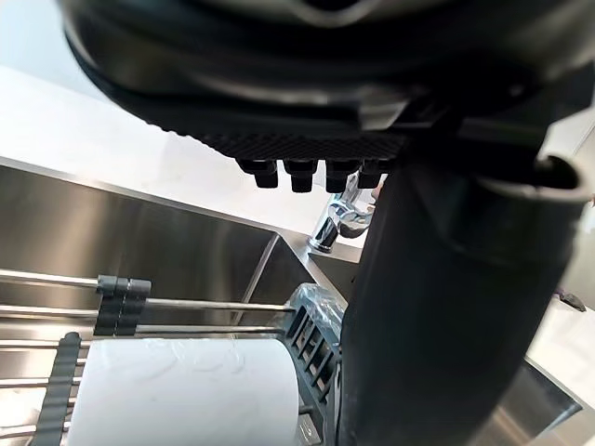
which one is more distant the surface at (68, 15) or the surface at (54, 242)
the surface at (54, 242)
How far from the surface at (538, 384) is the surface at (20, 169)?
roughly 692 mm
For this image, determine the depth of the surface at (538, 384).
roughly 401 mm
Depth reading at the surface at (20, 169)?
roughly 268 mm
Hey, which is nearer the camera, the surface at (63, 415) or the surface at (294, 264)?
the surface at (63, 415)
